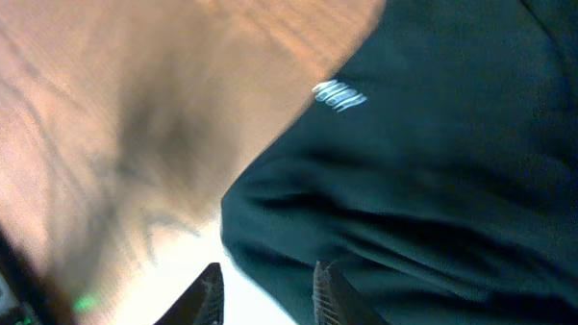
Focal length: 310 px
fingertip-nearest of the black fabric @ x=410, y=187, the small white logo @ x=341, y=97 ... black fabric
